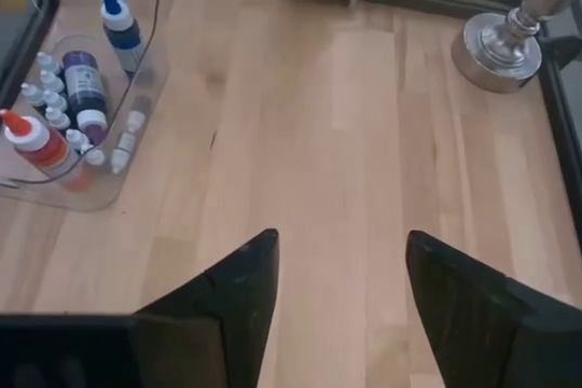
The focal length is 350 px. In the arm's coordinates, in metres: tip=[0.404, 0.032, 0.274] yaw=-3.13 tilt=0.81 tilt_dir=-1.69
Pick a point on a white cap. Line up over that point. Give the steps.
White cap: at (56, 118)
Going straight down, the gripper lands at: (283, 326)
Offset right in the image ≈ -0.249 m
Offset up in the image ≈ 0.197 m
Image right, in the arm's axes = (cos(yaw), sin(yaw)) = (cos(-3.13), sin(-3.13)) = (-1.000, -0.012)
Image up, in the arm's axes = (-sin(yaw), cos(yaw)) = (0.012, -1.000)
Move = offset right × image right + offset up × image up = -0.249 × (-1.000, -0.012) + 0.197 × (0.012, -1.000) = (0.251, -0.194) m
Target = tip + move = (0.404, 0.032) + (0.251, -0.194) = (0.655, -0.162) m
Length of the move = √(0.251² + (-0.194)²) = 0.317 m
Lined up to begin with (within 0.02 m)? 0.317 ≥ 0.02, so no
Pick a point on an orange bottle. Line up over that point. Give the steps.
Orange bottle: at (42, 146)
Going straight down, the gripper lands at: (283, 326)
Offset right in the image ≈ -0.222 m
Offset up in the image ≈ 0.138 m
Image right, in the arm's axes = (cos(yaw), sin(yaw)) = (cos(-3.13), sin(-3.13)) = (-1.000, -0.012)
Image up, in the arm's axes = (-sin(yaw), cos(yaw)) = (0.012, -1.000)
Move = offset right × image right + offset up × image up = -0.222 × (-1.000, -0.012) + 0.138 × (0.012, -1.000) = (0.224, -0.135) m
Target = tip + move = (0.404, 0.032) + (0.224, -0.135) = (0.628, -0.103) m
Length of the move = √(0.224² + (-0.135)²) = 0.262 m
Lined up to begin with (within 0.02 m)? 0.262 ≥ 0.02, so no
